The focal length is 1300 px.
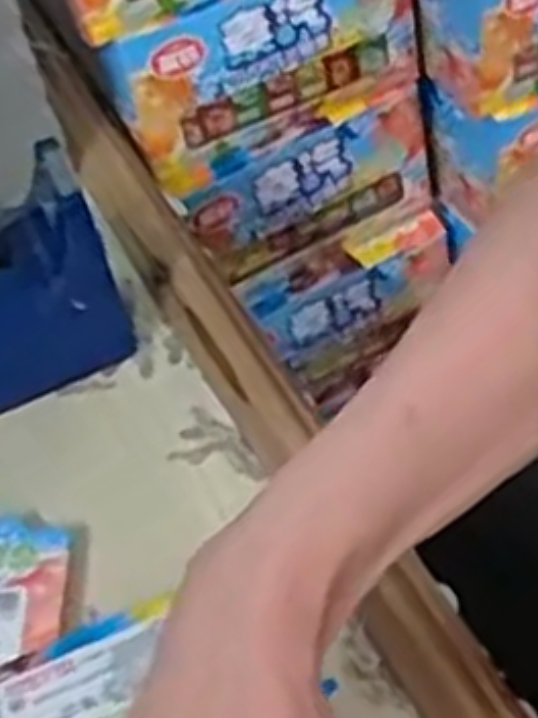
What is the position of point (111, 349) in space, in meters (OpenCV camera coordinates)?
(-0.063, -0.004, 0.534)

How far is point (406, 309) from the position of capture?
75.0cm

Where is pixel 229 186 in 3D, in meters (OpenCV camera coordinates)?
(-0.019, -0.086, 0.652)

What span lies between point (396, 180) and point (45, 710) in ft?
1.23

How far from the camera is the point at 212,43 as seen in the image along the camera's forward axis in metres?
0.60

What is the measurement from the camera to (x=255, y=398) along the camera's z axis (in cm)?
52.6

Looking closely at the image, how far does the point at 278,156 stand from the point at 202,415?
0.19 metres

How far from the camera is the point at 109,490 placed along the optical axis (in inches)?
19.70

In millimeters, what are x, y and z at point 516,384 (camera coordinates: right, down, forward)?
(69, 7, 359)

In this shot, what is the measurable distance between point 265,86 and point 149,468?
0.22m

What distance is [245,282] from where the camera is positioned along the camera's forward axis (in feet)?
2.29

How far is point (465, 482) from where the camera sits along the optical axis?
362 millimetres

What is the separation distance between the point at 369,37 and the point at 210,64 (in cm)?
8.6

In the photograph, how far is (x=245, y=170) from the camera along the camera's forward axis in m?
0.65

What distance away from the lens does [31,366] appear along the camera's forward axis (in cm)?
52.3

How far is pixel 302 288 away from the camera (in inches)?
28.02
